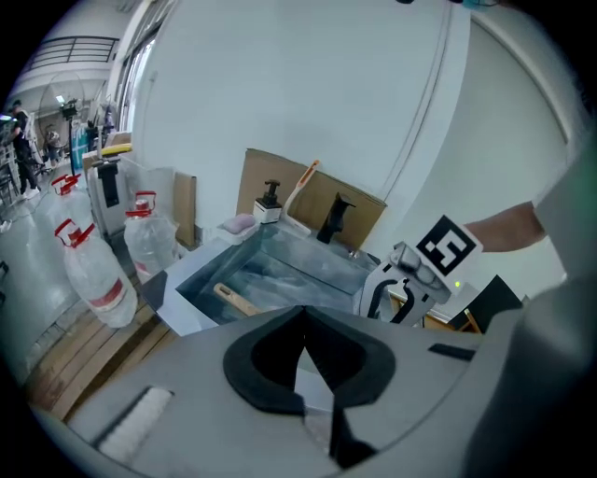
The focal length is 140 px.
1. How far does the point at (330, 240) lie from the point of view of this shot in inches?
20.9
2. By how much does the camera's distance to the point at (378, 189) exceed its distance to the point at (263, 308) in inches?
4.7
3. how far away is the point at (303, 205) from the camera in this shot
Report lengths in inches.
22.1
